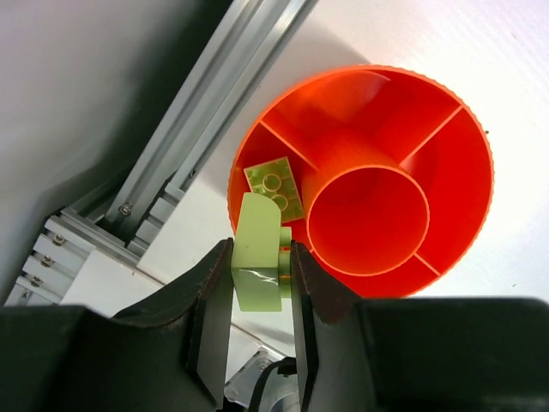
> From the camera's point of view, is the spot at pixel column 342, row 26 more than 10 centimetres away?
Yes
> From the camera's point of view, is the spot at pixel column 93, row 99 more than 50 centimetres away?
No
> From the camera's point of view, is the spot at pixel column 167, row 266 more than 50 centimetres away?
No
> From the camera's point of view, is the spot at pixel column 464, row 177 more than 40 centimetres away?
No
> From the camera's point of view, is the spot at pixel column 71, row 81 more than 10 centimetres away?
Yes
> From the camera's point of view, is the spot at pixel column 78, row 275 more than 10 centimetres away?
Yes
